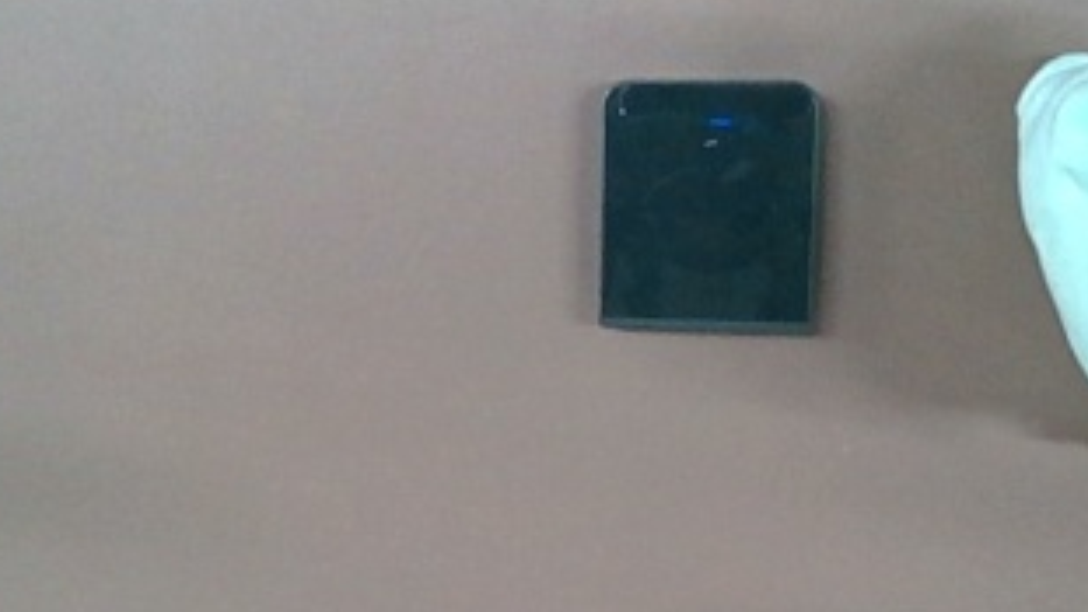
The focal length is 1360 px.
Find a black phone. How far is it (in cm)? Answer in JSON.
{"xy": [708, 159], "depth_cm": 45.0}
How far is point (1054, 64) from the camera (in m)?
0.438
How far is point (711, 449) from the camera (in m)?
0.485
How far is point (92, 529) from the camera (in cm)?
51.9
